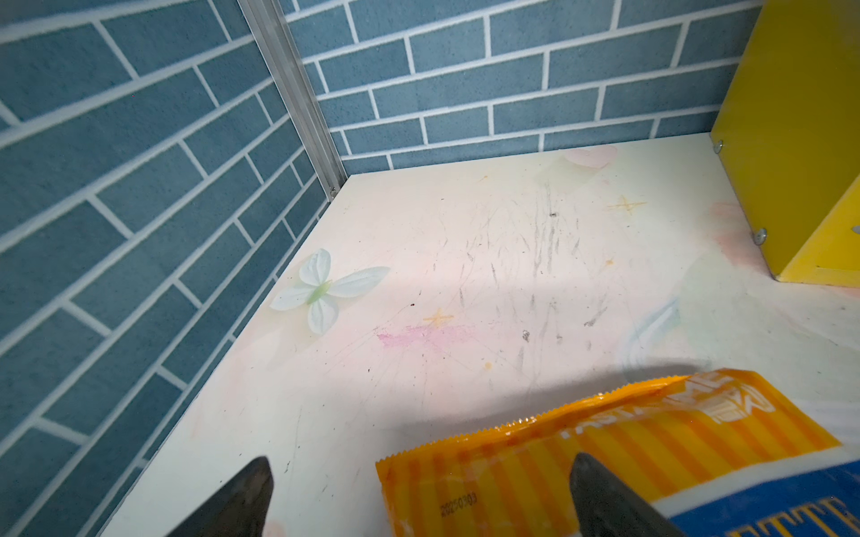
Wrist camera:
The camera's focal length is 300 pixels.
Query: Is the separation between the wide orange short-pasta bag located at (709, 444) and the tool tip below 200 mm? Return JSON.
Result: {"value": true}
